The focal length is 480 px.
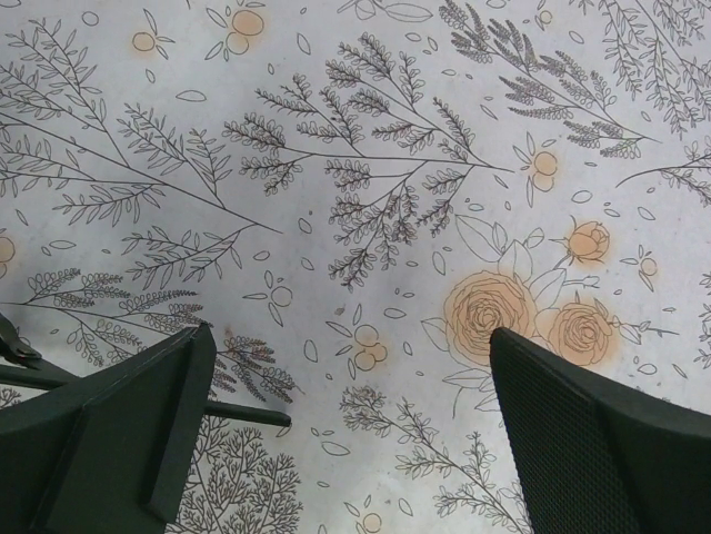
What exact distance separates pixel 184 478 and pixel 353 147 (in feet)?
0.44

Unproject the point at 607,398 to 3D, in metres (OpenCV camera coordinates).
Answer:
(0.046, 0.024, 0.086)

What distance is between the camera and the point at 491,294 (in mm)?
198

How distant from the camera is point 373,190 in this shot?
0.20 m

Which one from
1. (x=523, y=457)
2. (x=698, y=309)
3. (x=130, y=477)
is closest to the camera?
(x=130, y=477)

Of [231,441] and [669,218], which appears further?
[669,218]

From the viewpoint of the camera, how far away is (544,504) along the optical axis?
0.10 meters

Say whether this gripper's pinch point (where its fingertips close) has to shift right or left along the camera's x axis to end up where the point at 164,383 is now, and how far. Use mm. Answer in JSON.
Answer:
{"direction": "left", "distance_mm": 43}

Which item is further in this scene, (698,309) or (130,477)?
(698,309)

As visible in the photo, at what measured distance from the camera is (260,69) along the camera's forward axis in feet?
0.65

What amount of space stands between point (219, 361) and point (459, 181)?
12.1cm

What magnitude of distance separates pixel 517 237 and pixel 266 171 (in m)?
0.11

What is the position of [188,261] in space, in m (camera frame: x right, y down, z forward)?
(-0.065, -0.002, 0.186)

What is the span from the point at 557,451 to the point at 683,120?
0.19 metres

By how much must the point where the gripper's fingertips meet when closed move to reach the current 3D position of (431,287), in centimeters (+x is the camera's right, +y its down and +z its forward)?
(3.3, -1.2, 4.6)

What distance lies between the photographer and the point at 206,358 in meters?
0.14

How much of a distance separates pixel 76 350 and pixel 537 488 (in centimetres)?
16.3

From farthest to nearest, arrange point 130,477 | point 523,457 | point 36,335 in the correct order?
point 36,335 > point 523,457 > point 130,477

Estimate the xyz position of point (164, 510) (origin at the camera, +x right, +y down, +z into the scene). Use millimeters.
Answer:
(-45, 58, 112)

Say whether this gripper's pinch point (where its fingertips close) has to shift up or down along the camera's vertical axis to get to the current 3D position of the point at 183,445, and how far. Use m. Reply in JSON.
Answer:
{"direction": "down", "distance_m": 0.026}

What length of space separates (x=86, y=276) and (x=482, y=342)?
0.518ft

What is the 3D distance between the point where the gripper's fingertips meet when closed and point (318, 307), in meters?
0.04

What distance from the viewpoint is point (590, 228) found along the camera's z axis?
20.6cm

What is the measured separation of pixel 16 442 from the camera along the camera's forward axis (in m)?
0.06

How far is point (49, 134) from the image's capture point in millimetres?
185

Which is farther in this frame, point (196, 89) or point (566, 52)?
point (566, 52)

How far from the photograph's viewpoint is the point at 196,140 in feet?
0.63
